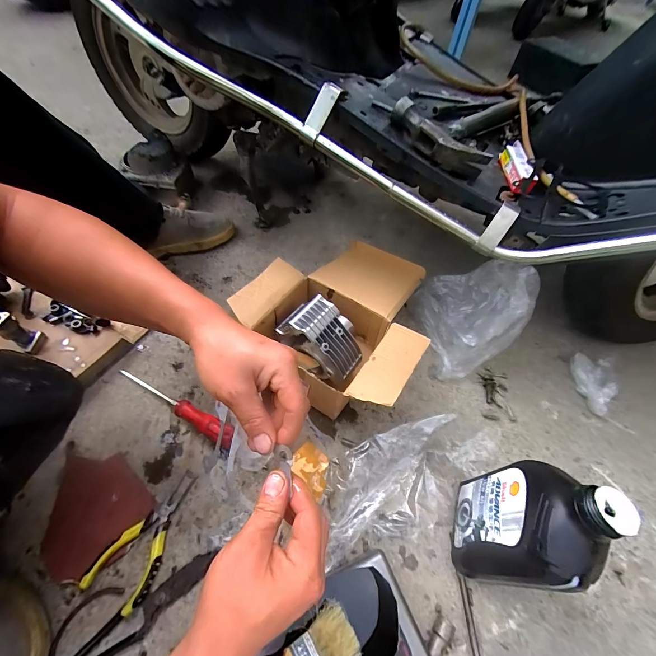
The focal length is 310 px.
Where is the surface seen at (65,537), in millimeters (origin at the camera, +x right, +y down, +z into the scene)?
(-339, 270, 406)

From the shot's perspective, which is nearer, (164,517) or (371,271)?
(164,517)

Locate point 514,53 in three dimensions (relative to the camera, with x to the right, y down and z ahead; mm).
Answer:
(890, -1310, 1502)

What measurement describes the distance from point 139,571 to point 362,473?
0.32 m

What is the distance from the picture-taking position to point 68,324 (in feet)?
1.96

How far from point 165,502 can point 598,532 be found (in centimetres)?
49.7

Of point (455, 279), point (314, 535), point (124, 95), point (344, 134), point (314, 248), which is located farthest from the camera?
point (124, 95)

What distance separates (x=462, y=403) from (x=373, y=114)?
1.590ft

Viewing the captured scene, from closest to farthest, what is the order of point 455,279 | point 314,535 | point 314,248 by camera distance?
point 314,535
point 455,279
point 314,248

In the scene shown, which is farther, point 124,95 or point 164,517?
point 124,95

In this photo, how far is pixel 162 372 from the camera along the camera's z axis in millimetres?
563

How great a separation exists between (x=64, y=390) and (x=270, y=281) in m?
0.31

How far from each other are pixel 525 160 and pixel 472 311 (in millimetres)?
232

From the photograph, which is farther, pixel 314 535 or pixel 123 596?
pixel 123 596

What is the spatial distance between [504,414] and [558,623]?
263 mm

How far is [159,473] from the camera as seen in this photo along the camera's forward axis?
470mm

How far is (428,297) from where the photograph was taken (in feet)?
2.04

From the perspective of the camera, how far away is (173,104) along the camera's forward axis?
0.85 meters

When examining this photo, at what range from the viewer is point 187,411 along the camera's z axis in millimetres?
501

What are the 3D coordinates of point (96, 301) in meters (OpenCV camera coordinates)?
(-0.220, -0.025, 0.300)

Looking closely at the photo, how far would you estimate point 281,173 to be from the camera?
94.3 centimetres

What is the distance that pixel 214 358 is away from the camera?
265 mm

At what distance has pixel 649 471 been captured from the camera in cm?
49.7
